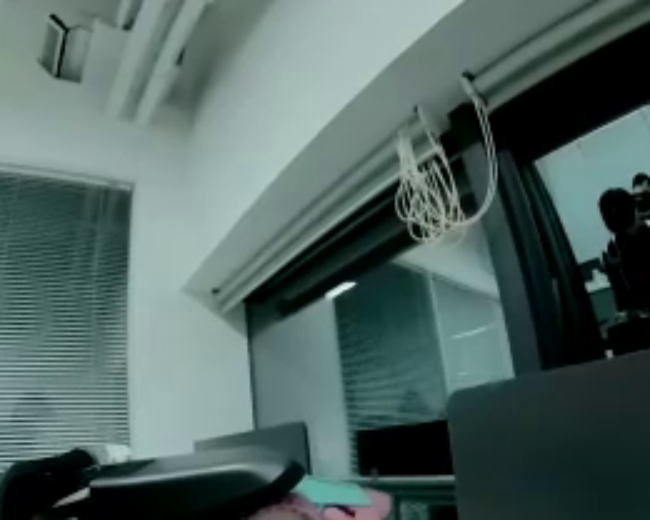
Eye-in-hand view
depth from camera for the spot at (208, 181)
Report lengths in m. 1.736 m
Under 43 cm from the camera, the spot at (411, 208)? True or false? false
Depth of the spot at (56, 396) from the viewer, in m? 1.227 m
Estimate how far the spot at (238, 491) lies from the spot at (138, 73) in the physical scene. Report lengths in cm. 219.6 cm
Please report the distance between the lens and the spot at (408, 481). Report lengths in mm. 1427 mm
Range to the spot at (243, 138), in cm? 150.8 cm
